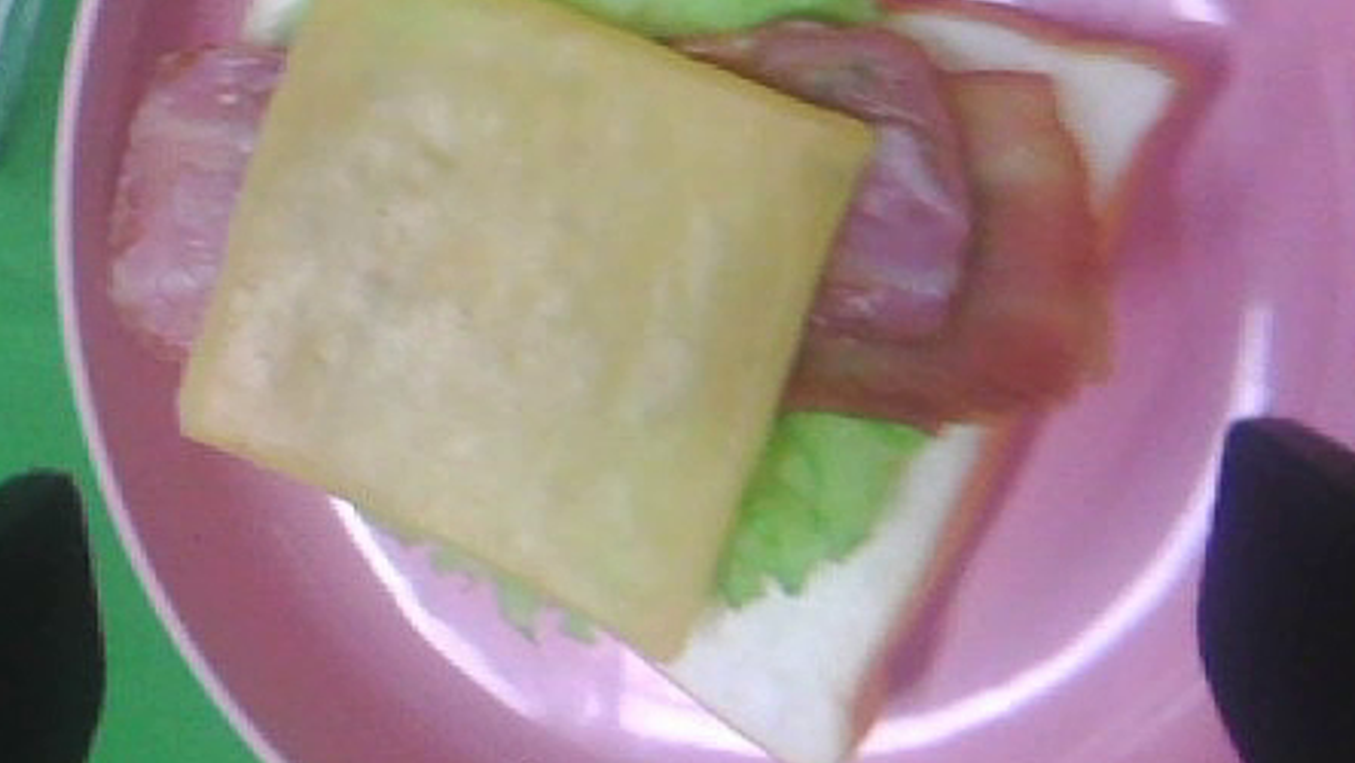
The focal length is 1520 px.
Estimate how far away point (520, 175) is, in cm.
22.0
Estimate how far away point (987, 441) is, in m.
0.198
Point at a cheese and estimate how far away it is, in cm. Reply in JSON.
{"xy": [529, 248], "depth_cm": 22.1}
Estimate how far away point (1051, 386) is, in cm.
18.5
